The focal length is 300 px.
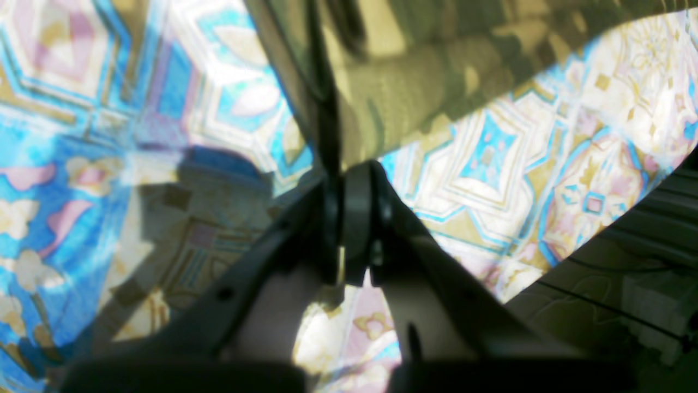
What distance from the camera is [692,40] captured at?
0.20 m

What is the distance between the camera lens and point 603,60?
167 mm

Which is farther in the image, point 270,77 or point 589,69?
point 589,69

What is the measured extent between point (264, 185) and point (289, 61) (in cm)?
5.0

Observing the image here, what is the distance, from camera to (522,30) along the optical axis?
0.14m

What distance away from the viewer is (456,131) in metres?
0.14

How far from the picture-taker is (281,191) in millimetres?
127

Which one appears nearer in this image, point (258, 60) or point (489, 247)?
point (258, 60)

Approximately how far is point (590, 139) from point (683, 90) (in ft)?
0.31

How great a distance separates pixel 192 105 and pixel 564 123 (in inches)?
7.49

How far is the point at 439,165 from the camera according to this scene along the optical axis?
0.489ft

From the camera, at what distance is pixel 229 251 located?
0.413 feet

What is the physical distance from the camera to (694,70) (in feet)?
0.66

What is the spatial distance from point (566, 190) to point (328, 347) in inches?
6.69

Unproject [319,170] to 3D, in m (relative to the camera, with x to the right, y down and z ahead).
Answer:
(-0.015, -0.013, 0.126)

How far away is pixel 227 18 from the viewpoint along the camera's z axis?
0.10 meters

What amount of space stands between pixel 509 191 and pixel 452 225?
41 mm

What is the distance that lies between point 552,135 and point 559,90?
0.03m

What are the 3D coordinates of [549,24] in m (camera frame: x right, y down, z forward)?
(0.098, -0.089, 0.148)

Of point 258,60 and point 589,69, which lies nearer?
point 258,60

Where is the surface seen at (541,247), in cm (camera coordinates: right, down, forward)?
(11.9, 3.0, 18.9)
